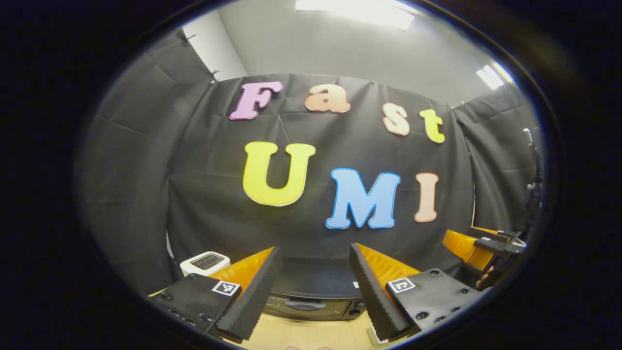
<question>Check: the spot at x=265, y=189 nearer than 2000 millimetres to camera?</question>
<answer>Yes</answer>
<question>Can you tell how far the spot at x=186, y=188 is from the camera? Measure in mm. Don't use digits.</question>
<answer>Six hundred sixty millimetres</answer>
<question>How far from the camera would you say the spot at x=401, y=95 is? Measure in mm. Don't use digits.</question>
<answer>Seven hundred ninety-seven millimetres</answer>
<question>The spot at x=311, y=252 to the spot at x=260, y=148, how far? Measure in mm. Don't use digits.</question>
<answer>Six hundred twenty-nine millimetres</answer>
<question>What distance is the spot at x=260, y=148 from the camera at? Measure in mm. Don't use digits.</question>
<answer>Seven hundred twenty-eight millimetres</answer>
